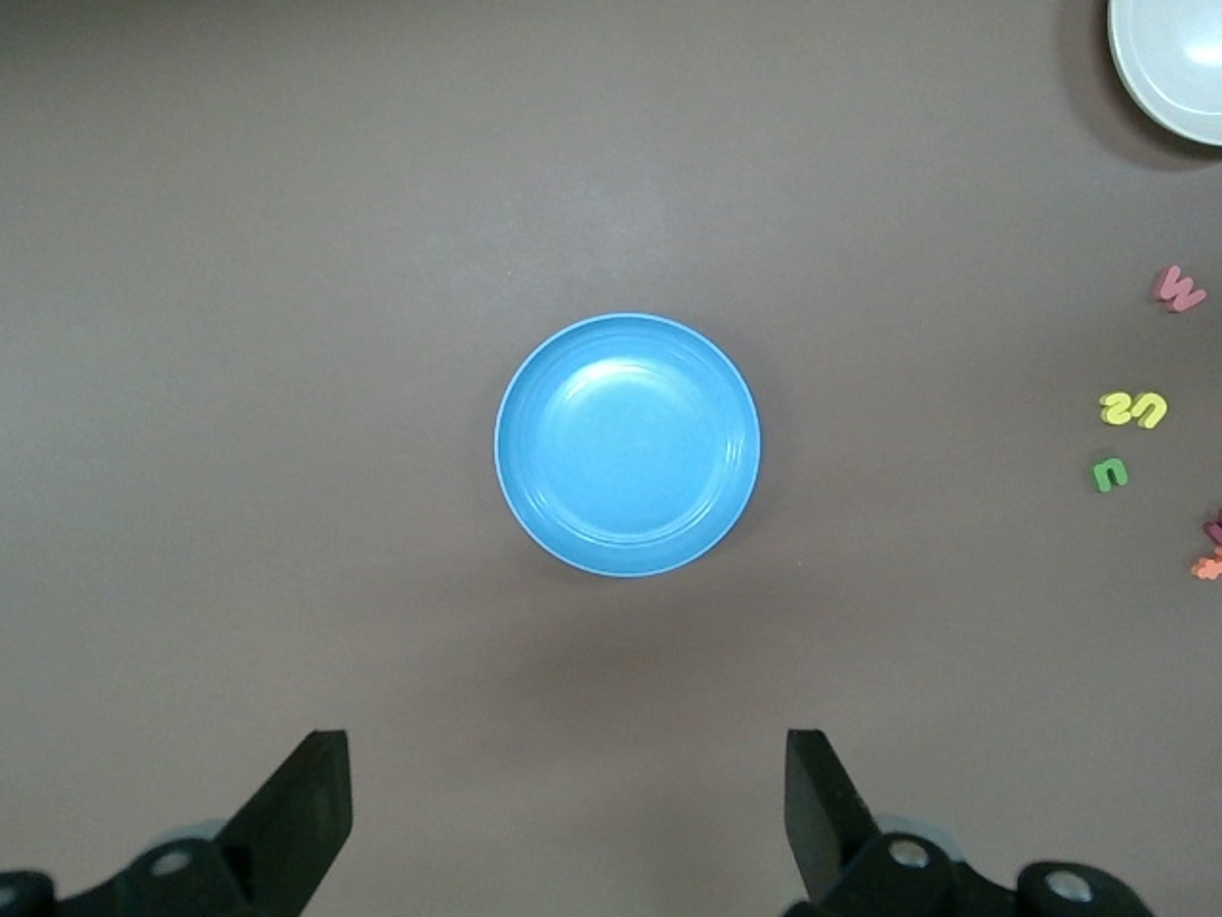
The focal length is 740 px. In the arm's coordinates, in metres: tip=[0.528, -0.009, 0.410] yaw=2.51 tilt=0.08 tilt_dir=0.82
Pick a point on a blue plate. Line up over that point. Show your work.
Blue plate: pixel (625, 447)
Where the gripper would land: (608, 459)
Offset right in the image ≈ 0.014 m
Offset up in the image ≈ 0.009 m
Image right, in the arm's axes = (cos(yaw), sin(yaw)) = (cos(2.51), sin(2.51)) = (-0.807, 0.590)
Image up, in the arm's axes = (-sin(yaw), cos(yaw)) = (-0.590, -0.807)
Move = offset right × image right + offset up × image up = 0.014 × (-0.807, 0.590) + 0.009 × (-0.590, -0.807) = (-0.017, 0.001) m
Goal = tip + move = (0.528, -0.009) + (-0.017, 0.001) = (0.511, -0.008) m
Length of the move = √((-0.017)² + 0.001²) = 0.017 m
Lined up before the move (within 0.02 m)? 0.017 < 0.02, so yes
